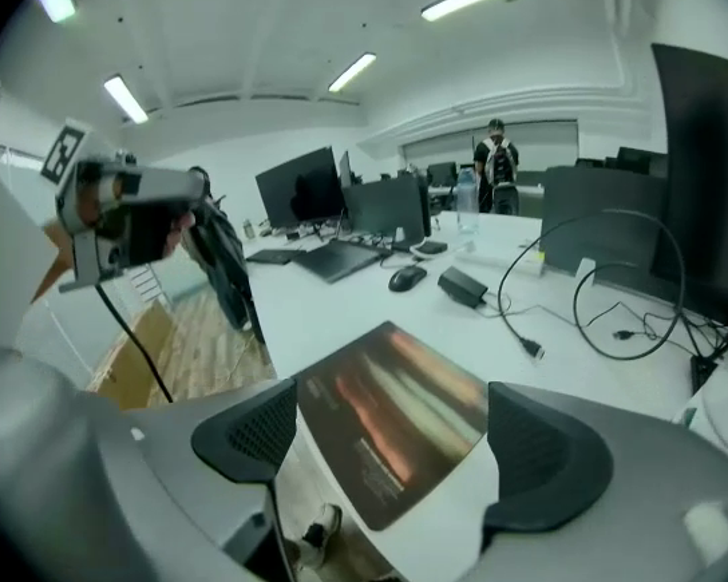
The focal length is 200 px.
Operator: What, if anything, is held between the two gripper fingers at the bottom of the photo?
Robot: Nothing; the gripper is open.
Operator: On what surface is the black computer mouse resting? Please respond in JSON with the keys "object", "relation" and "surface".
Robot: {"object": "black computer mouse", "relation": "on", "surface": "white desk"}
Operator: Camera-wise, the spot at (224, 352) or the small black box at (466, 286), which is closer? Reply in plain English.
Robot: The small black box at (466, 286), by the look of it.
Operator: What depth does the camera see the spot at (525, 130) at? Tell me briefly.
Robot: 1.88 meters.
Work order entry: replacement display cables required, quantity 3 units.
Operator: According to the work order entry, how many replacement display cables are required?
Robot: The work order requires 3 units of replacement display cables.
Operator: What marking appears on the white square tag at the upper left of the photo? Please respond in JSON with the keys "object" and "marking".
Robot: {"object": "white square tag", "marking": "black-and-white blocky pattern resembling a fiducial marker"}
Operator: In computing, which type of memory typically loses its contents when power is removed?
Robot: Volatile memory, such as RAM.
